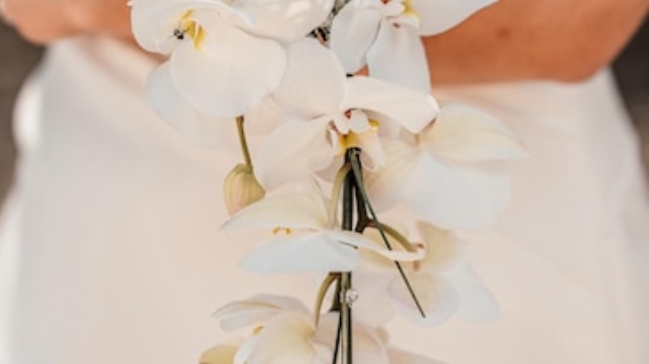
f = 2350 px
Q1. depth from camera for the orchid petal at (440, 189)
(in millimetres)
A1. The orchid petal at (440, 189) sits about 1143 millimetres away.

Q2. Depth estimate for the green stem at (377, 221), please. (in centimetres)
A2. It's about 113.2 centimetres away.

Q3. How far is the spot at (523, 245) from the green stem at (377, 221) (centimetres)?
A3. It comes to 44.5 centimetres.

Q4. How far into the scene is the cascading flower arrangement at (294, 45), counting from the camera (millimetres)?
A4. 1131 millimetres or so.

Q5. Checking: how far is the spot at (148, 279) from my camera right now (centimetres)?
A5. Looks like 163.7 centimetres.

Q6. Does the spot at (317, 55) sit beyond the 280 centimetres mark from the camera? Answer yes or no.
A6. no

